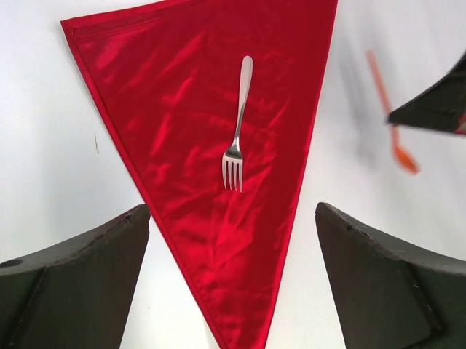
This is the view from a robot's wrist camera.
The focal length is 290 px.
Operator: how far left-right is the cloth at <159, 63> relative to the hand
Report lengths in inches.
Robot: left 4 in
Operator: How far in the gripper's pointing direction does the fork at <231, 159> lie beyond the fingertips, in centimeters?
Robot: around 16 cm
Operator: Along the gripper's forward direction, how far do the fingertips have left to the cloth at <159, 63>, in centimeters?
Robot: around 25 cm
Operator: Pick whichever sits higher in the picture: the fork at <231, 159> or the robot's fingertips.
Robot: the fork at <231, 159>
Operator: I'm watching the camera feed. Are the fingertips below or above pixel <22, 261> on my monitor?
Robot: above
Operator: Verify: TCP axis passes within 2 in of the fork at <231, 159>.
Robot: no
